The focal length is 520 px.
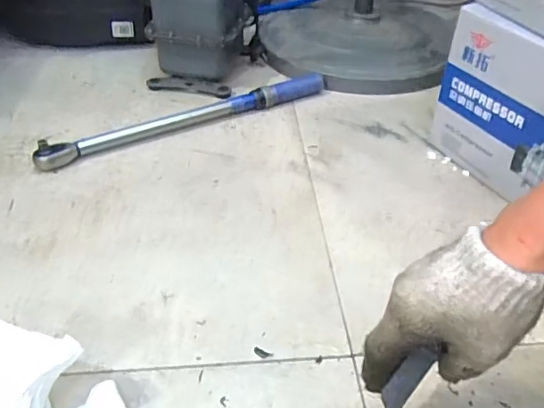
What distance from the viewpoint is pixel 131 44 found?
107.2 centimetres

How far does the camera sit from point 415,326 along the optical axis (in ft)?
1.12

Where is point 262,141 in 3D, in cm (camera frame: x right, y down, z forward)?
(-1.5, -10.1, 83.7)

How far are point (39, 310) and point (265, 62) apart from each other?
25.86 inches

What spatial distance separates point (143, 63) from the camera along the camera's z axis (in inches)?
40.17

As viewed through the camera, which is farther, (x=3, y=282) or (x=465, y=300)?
(x=3, y=282)

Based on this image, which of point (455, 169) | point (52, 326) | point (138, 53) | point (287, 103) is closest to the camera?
point (52, 326)

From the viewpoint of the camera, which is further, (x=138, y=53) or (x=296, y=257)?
(x=138, y=53)

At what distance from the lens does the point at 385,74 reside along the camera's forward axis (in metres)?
0.97

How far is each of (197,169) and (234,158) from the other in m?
0.06

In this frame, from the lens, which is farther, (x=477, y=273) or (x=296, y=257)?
(x=296, y=257)

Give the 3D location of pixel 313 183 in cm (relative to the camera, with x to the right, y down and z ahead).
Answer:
(6.0, -3.0, 75.7)

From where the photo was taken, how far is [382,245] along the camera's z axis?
26.05 inches

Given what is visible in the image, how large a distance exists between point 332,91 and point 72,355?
2.257 feet

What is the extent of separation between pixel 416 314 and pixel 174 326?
1.002 ft

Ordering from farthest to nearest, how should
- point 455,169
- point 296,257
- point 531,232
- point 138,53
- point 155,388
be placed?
point 138,53, point 455,169, point 296,257, point 155,388, point 531,232

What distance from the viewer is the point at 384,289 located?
23.91 inches

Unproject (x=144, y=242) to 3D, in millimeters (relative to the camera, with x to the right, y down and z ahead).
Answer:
(-160, 48, 652)

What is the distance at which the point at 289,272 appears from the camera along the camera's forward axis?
2.063 ft

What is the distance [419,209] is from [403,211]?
0.02 m

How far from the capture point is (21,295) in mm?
582

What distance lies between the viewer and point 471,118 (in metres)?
0.74

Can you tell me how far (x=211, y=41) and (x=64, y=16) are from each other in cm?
32.6
